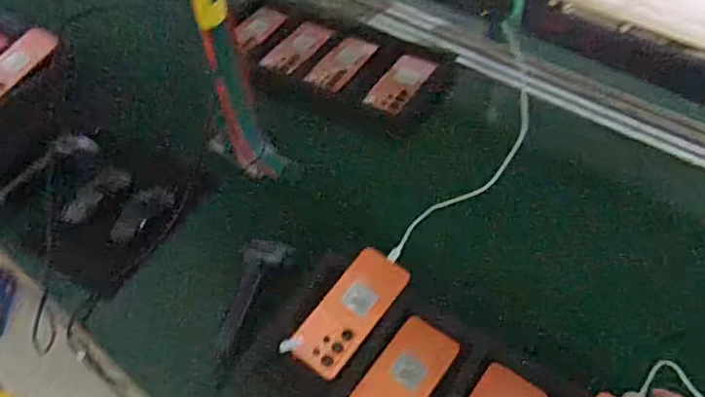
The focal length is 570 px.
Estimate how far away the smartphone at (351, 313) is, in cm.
74.8
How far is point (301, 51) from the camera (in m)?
1.15
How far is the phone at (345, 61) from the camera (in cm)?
111.9
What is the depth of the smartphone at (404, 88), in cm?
106.3
